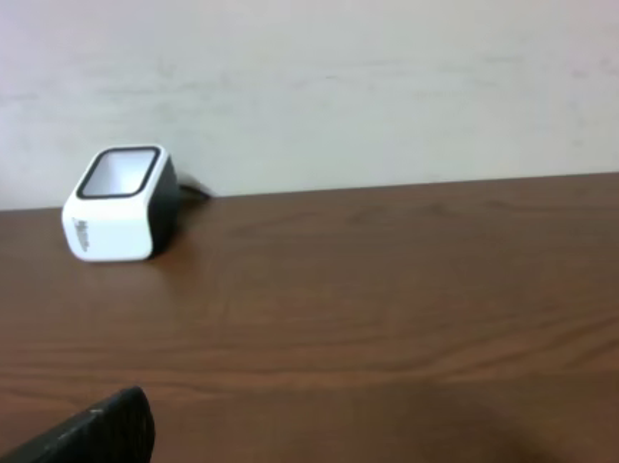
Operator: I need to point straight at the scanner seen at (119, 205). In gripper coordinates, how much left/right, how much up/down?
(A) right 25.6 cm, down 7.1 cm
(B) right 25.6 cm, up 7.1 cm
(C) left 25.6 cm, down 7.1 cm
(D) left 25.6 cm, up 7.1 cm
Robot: C
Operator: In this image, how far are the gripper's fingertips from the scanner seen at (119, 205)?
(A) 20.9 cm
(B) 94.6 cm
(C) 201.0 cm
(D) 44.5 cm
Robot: D
